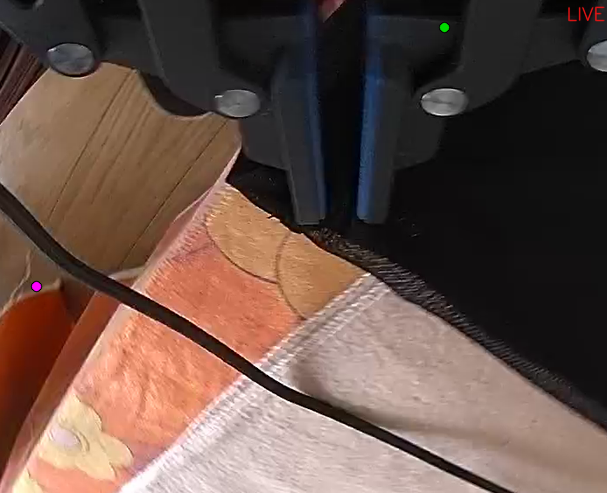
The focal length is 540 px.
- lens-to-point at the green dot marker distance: 7 cm
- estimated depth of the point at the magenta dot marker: 69 cm
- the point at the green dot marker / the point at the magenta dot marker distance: 74 cm
